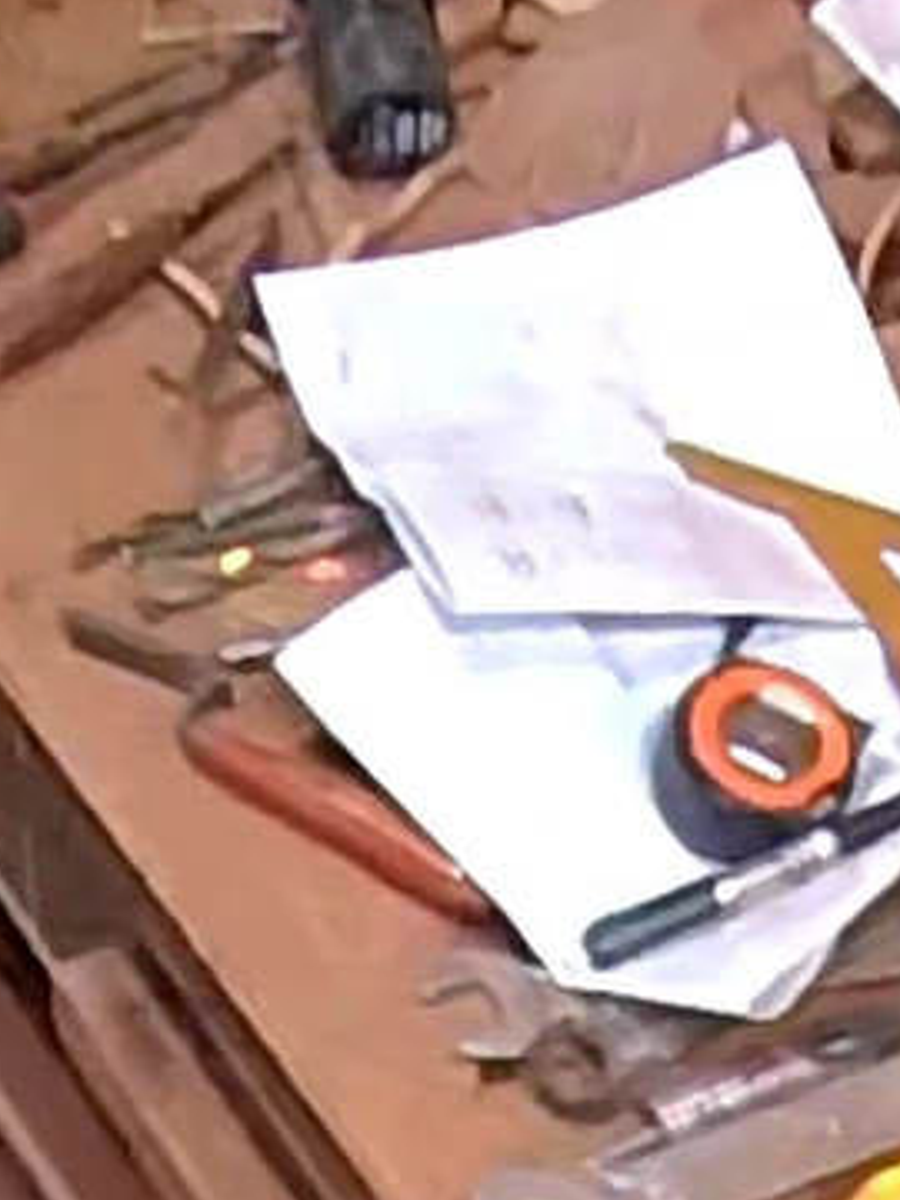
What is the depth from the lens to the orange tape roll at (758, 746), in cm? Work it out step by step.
Edges: (648, 758), (863, 756)
Actual size across the view ≈ 6.7 cm
Size in pixels = √((863 − 648)² + (758 − 756)²) = 215 px
Focal length ≈ 2590 px
Depth = focal length × actual size / size in pixels = 2590 × 6.7 / 215 = 80.7 cm
